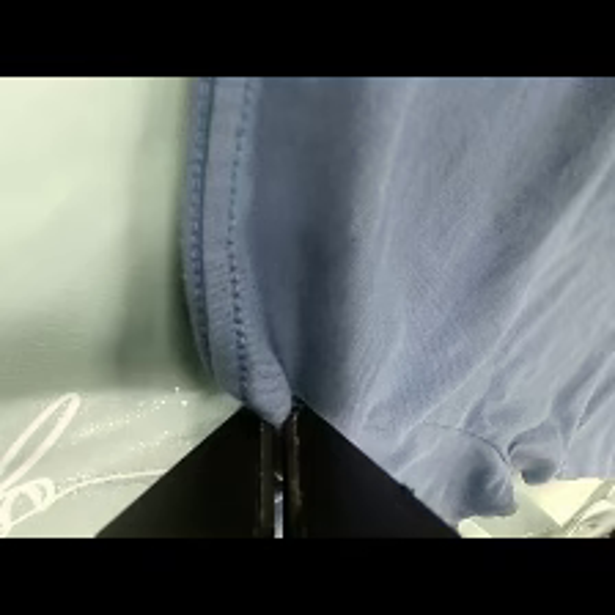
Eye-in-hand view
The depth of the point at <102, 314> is 0.136 metres.
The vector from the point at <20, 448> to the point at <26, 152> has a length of 0.068 metres.
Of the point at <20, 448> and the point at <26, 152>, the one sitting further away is the point at <20, 448>.
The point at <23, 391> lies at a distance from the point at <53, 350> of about 0.011 metres.
